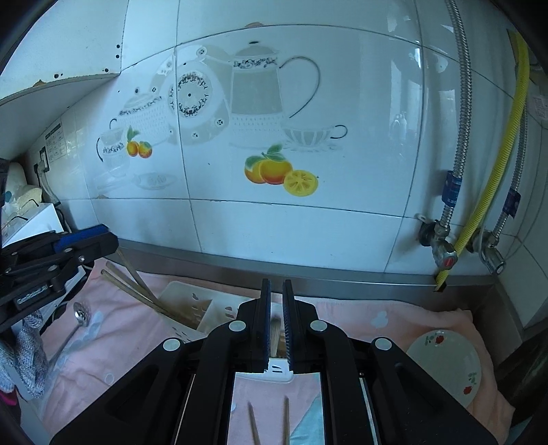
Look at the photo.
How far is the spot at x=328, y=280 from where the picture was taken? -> It's 12.7 inches away.
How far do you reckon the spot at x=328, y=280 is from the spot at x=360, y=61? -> roughly 12.5 inches
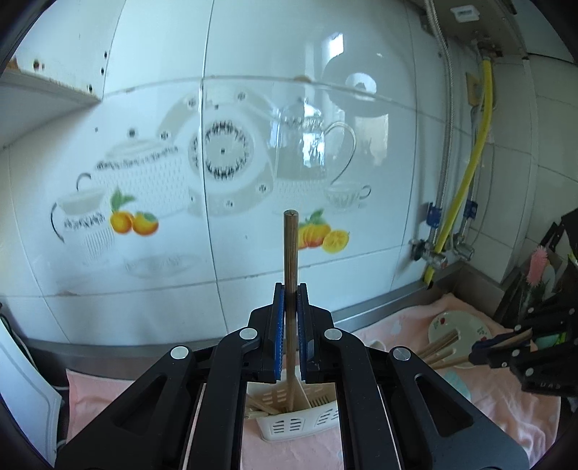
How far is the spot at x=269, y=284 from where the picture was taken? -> It's 12.2 inches away.
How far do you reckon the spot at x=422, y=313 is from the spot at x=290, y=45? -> roughly 22.4 inches
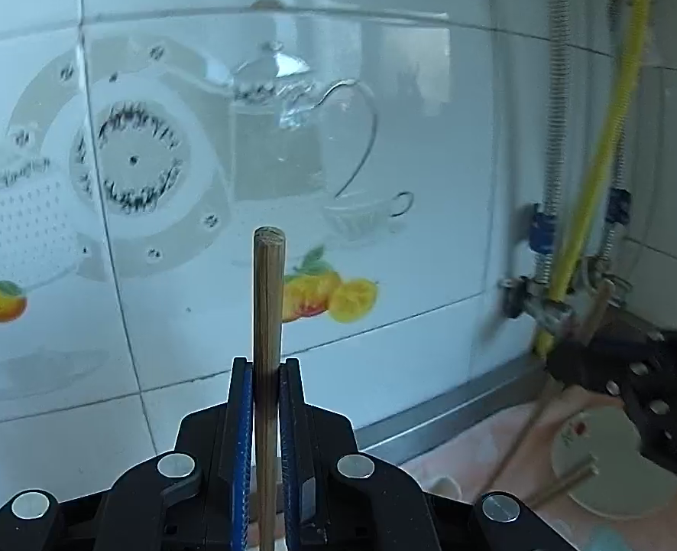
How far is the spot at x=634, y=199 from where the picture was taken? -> It's 22.7 inches away.
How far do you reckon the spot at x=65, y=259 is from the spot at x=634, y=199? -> roughly 27.1 inches
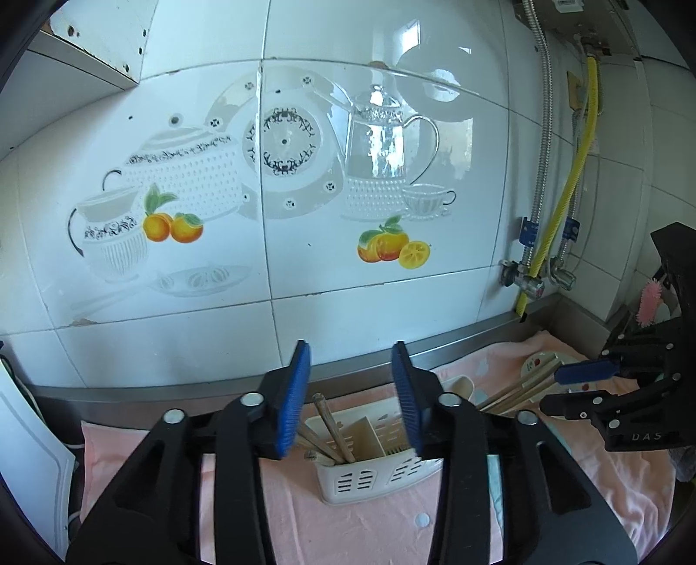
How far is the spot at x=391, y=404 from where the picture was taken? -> It's 10.5 inches away.
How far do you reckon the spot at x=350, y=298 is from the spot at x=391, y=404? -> roughly 5.2 inches
